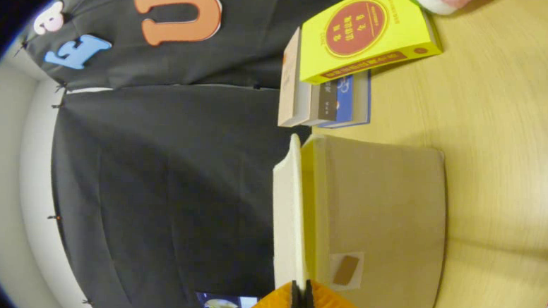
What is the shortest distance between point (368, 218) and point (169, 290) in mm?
1232

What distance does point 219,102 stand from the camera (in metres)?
0.969

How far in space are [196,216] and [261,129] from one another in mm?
537

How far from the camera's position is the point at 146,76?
0.895 metres

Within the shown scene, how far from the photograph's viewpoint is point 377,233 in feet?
0.564

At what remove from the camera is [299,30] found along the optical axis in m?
0.473

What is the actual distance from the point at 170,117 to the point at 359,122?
860 millimetres

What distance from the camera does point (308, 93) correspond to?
448mm

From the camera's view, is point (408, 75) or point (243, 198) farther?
point (243, 198)

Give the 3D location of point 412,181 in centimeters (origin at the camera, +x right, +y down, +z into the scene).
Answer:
(13.7, 2.8, 19.5)

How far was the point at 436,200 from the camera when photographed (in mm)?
198

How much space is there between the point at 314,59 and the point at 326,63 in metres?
0.039

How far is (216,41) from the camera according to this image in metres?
0.685

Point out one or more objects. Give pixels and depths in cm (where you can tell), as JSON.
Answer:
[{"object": "wooden table", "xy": [513, 134]}, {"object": "storage box", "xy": [382, 232], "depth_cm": 17.3}]

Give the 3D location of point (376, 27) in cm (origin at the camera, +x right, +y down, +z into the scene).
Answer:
(14.2, -22.9, 26.8)

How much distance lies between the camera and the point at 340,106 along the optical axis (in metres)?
0.422

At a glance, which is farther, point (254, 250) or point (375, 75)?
point (254, 250)
